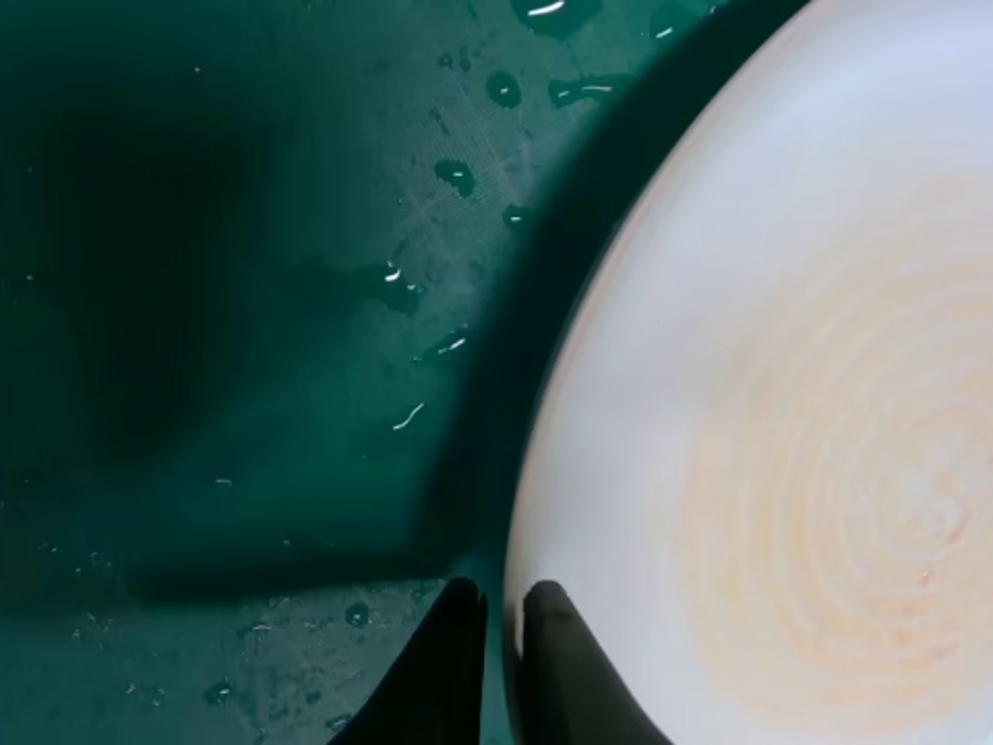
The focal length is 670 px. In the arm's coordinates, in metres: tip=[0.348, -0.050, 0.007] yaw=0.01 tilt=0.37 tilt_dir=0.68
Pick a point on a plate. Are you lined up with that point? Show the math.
Plate: pixel (838, 508)
Spot straight below the gripper: (480, 578)
Offset right in the picture ≈ 0.064 m
Offset up in the picture ≈ 0.004 m
Picture right, in the arm's axes = (cos(yaw), sin(yaw)) = (cos(0.01), sin(0.01)) = (1.000, 0.010)
Picture up, in the arm's axes = (-sin(yaw), cos(yaw)) = (-0.010, 1.000)
Move = offset right × picture right + offset up × picture up = 0.064 × (1.000, 0.010) + 0.004 × (-0.010, 1.000) = (0.064, 0.005) m
Target = tip + move = (0.348, -0.050) + (0.064, 0.005) = (0.412, -0.045) m
Distance to move = √(0.064² + 0.005²) = 0.064 m
Lined up (within 0.02 m)? 0.064 ≥ 0.02, so no
